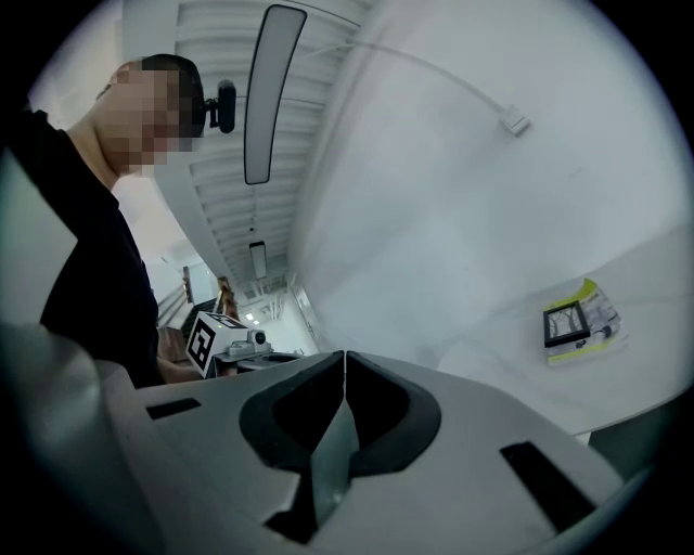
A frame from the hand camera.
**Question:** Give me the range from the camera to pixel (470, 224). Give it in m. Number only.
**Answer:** 0.581

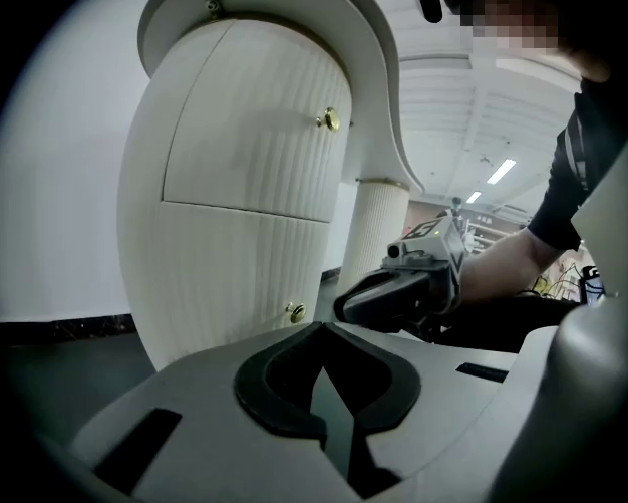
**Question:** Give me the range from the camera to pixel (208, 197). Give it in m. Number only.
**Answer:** 0.106

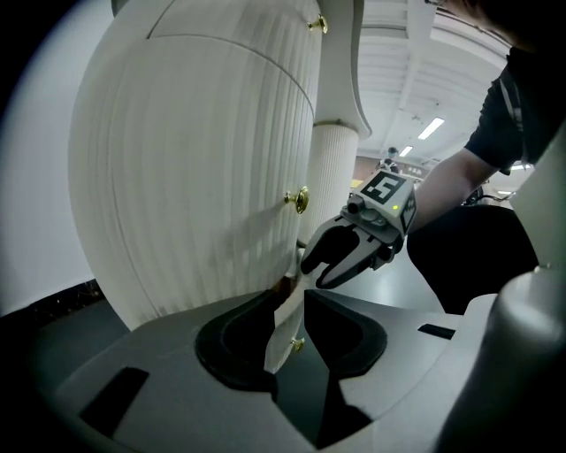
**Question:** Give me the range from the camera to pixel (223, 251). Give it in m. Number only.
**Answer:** 0.096

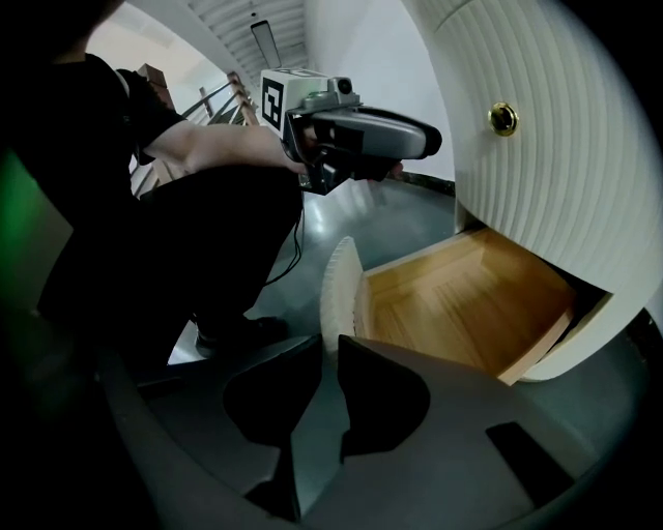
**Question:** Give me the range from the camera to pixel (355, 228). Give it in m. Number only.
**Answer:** 0.791

